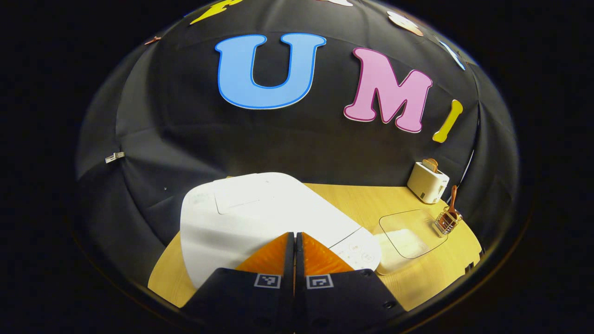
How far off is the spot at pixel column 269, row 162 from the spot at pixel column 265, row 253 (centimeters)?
Roughly 46.3 centimeters
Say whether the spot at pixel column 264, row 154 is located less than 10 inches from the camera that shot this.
Nope
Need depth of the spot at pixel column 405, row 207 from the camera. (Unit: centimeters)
Roughly 51.7 centimeters
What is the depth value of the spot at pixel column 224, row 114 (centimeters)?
Roughly 40.2 centimeters
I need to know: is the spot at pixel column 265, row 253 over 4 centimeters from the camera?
Yep
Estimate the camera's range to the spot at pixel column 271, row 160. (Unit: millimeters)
Roughly 540 millimeters
